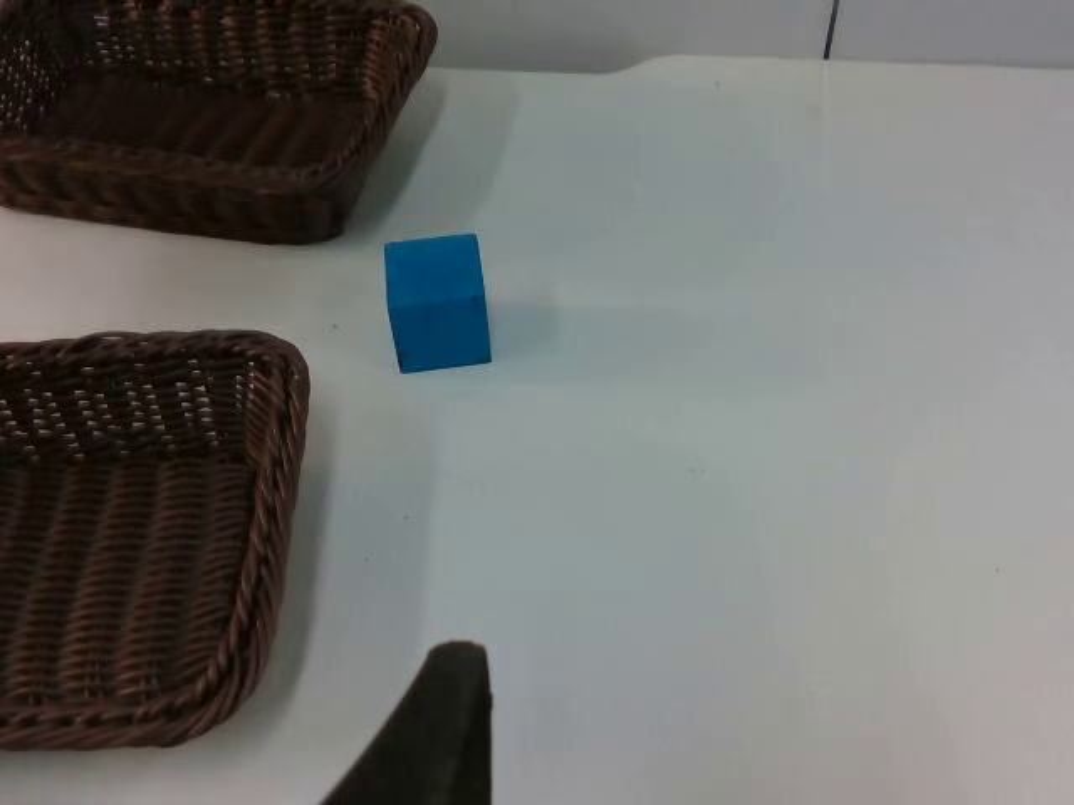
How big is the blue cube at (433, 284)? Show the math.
True size ~ 6.6 cm
Endpoints: (428, 238), (444, 366)
Apparent size = sqrt((444 - 428)**2 + (366 - 238)**2) = 129 px
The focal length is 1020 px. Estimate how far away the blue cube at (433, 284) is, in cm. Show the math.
Depth = focal length * true size / apparent size = 1020 * 6.6 / 129 = 52.2 cm
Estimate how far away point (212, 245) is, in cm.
60.9
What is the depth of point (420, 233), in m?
0.610
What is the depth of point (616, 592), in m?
0.445
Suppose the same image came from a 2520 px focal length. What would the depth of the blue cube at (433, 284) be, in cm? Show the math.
Depth = focal length * true size / apparent size = 2520 * 6.6 / 129 = 128.9 cm
